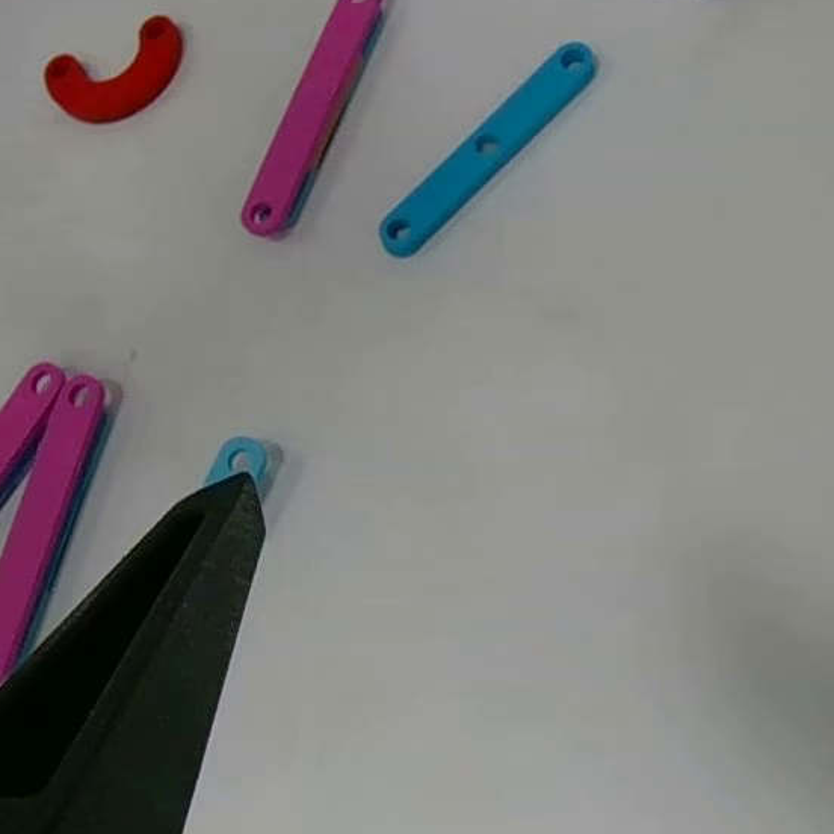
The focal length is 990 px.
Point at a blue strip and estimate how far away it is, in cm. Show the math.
Position in the image: (565, 74)
Edge pixels: (385, 249), (590, 50)
Apparent span = √((590 − 385)² + (249 − 50)²) = 286 px
Real span ≈ 11.8 cm
Distance from the camera = focal length × real span ÷ apparent span = 990 × 11.8 ÷ 286 = 40.8 cm
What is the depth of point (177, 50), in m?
0.450
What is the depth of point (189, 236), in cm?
42.5
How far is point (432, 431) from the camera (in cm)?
37.5
